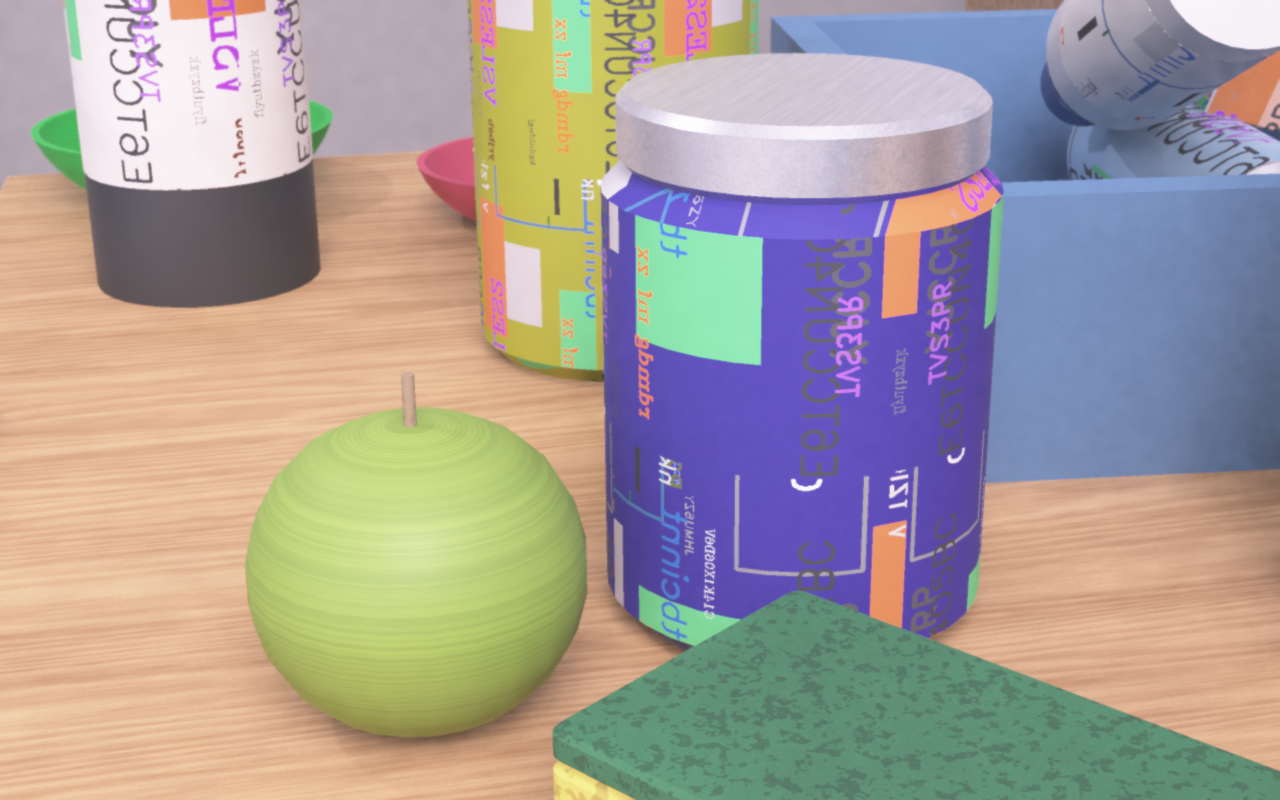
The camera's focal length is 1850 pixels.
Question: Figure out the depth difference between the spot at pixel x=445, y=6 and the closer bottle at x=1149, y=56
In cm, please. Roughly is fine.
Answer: 346 centimeters

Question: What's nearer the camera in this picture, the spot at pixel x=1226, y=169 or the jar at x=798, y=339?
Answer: the jar at x=798, y=339

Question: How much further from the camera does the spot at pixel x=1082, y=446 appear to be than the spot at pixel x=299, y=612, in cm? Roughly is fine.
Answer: 14 centimeters

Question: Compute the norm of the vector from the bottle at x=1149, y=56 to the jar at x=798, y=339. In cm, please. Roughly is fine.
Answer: 22 centimeters

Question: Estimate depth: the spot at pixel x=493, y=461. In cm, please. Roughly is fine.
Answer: 34 centimeters

